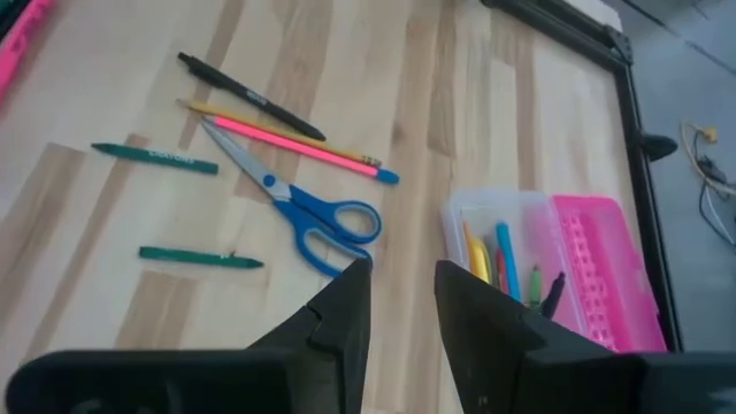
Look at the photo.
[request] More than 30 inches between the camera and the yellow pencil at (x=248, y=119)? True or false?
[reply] false
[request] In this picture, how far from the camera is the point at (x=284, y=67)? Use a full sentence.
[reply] Judging by eye, the point at (x=284, y=67) is 14.5 inches from the camera.
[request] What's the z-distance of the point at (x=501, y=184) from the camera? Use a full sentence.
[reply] From where the picture was taken, the point at (x=501, y=184) is about 17.5 inches away.
